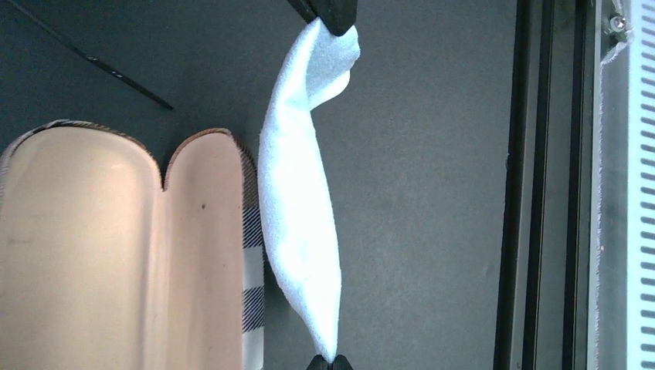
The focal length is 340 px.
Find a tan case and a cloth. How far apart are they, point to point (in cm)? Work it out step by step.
Tan case: pixel (128, 280), depth ≈ 15.8 cm
Cloth: pixel (299, 227), depth ≈ 10.4 cm
Difference in the image plane ≈ 9.2 cm
Depth difference = 15.8 − 10.4 = 5.4 cm
Straight-line distance = √(difference in the image plane² + depth difference²) = √(9.2² + 5.4²) = 10.7 cm
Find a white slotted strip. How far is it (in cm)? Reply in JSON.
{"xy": [639, 306], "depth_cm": 22.9}
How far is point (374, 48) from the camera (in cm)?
21.6
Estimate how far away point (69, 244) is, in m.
0.140
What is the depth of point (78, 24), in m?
0.180
